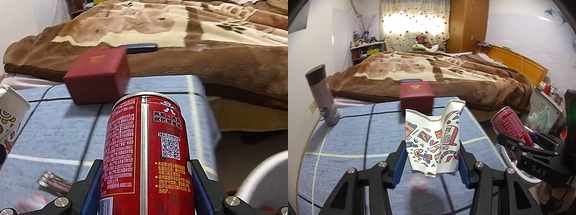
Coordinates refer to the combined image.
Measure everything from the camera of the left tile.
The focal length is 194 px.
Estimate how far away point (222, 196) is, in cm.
7.8
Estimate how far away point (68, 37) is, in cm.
76.3
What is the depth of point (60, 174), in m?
0.242
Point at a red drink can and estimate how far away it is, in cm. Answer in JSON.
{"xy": [146, 176], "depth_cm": 8.1}
